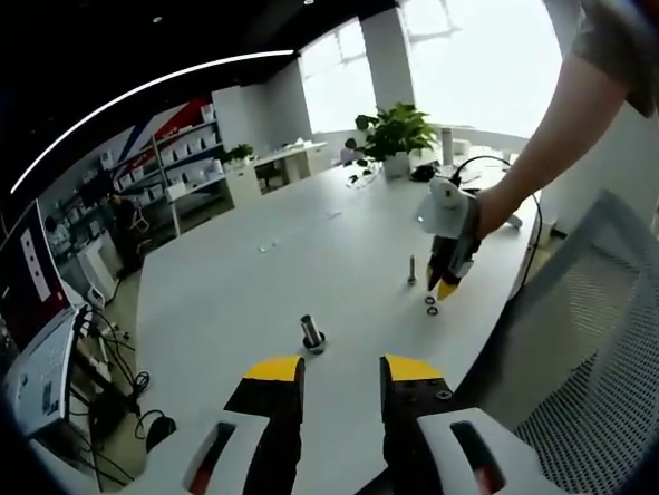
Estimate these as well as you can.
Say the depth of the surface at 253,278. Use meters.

0.6 metres.

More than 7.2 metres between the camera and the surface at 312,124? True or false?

False

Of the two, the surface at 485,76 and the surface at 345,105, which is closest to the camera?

the surface at 485,76

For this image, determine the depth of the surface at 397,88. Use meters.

The camera is 2.3 metres from the surface at 397,88.

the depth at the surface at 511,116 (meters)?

1.5 metres, roughly.

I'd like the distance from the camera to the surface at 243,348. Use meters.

Estimated at 0.4 metres.

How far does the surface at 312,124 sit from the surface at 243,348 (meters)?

The distance is about 4.7 metres.

